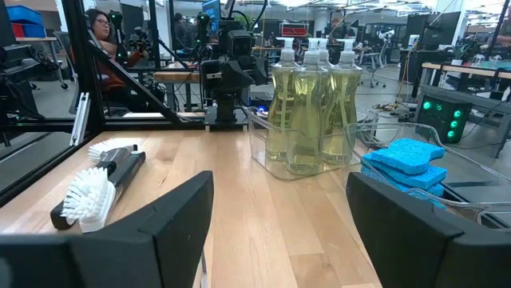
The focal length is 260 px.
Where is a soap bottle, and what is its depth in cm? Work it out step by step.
Location: (281, 106)
Opposite edges: (273, 97), (294, 100)
Apparent size = √((294 − 273)² + (100 − 97)²) = 21 px
Physical size ≈ 4.1 cm
Distance from the camera = focal length × physical size ÷ apparent size = 260 × 4.1 ÷ 21 = 50.8 cm
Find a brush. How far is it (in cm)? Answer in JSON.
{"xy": [112, 156], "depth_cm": 48.9}
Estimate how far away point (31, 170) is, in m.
0.52
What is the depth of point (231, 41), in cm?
56.0
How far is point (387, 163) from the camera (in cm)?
39.2
